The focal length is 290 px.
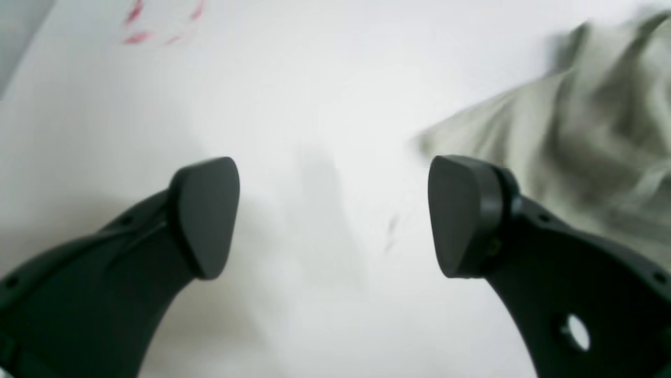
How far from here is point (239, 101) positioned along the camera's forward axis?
0.905ft

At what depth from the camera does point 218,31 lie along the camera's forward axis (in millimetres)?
318

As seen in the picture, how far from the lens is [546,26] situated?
0.829 feet

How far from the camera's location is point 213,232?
0.288 feet

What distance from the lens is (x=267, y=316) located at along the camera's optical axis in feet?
0.654

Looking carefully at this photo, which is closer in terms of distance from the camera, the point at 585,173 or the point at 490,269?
the point at 490,269

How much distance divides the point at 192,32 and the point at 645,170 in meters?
0.430

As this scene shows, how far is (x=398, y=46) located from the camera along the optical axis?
0.271 m

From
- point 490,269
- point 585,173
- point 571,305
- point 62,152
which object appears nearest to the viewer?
point 571,305

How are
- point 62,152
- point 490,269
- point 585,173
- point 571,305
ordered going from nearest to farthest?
point 571,305
point 490,269
point 585,173
point 62,152

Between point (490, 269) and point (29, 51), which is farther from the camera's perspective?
point (29, 51)

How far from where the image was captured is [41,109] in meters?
0.309

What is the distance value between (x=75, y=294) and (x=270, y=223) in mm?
173

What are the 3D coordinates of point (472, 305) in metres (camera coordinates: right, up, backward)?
(0.087, -0.075, -0.187)

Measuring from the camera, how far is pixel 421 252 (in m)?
0.203

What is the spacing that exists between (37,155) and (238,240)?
0.833ft

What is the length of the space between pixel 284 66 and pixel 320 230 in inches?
6.79

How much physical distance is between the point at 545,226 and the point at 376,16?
29.1 centimetres

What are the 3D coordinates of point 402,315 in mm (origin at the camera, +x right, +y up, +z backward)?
(41, -83, -191)

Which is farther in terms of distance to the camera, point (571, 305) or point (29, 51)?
point (29, 51)

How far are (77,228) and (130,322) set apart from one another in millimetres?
267

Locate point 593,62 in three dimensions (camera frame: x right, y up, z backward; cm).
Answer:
(20.6, 10.6, -22.9)

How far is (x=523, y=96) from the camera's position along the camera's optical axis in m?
0.230
